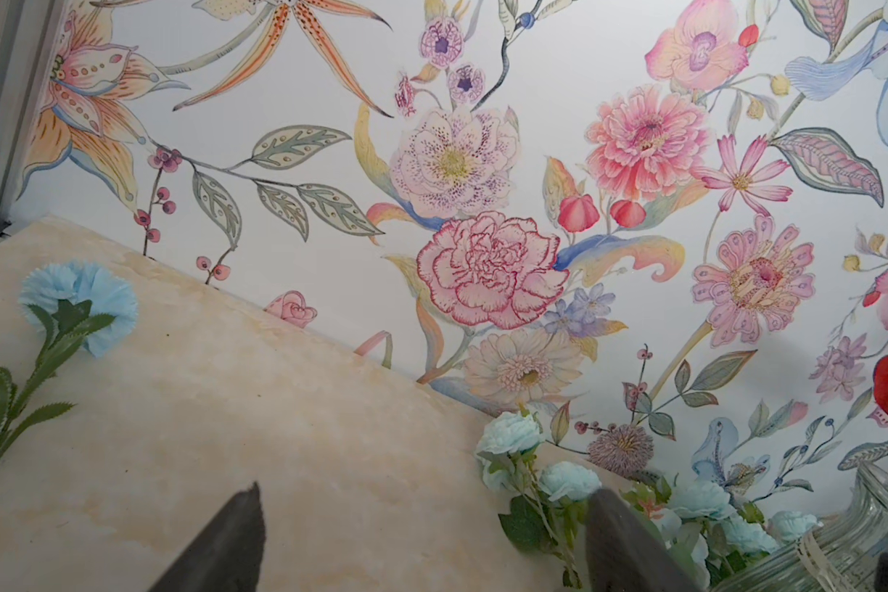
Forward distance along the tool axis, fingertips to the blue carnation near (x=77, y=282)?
0.224 m.

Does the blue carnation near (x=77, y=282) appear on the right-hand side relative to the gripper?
No.

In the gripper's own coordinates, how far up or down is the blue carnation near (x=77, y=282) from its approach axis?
0.085 m down.

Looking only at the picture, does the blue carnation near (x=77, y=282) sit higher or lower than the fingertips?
Higher.

